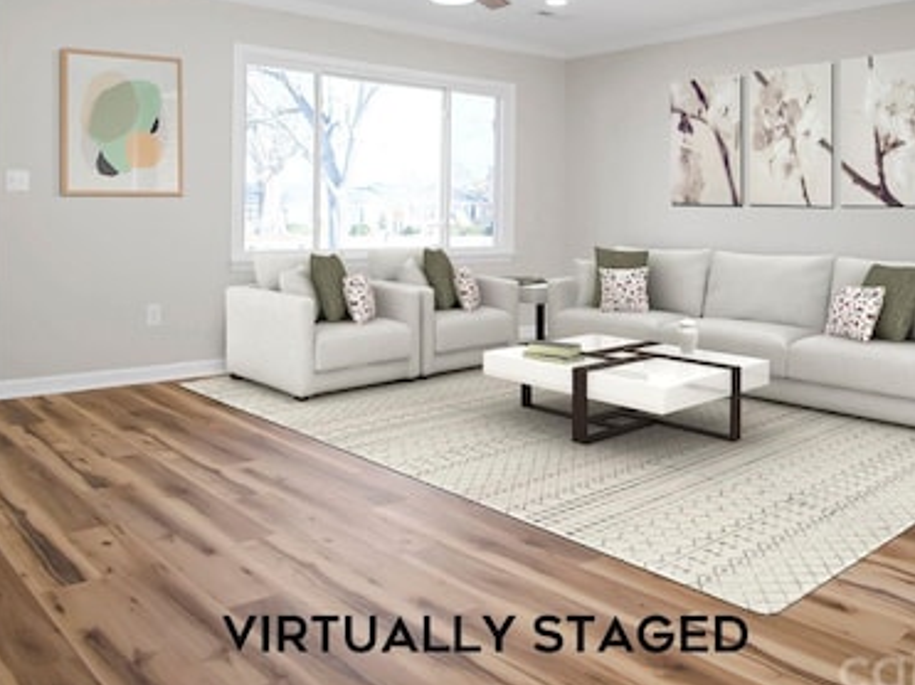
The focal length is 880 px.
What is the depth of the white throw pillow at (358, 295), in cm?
541.0
